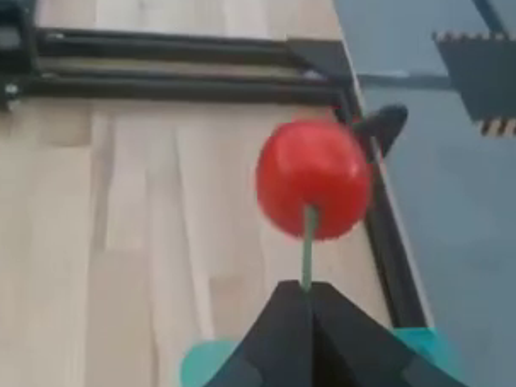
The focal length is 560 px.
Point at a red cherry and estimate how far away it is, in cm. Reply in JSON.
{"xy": [314, 164], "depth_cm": 10.9}
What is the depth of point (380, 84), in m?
1.865
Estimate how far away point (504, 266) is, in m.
1.552
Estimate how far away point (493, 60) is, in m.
2.028
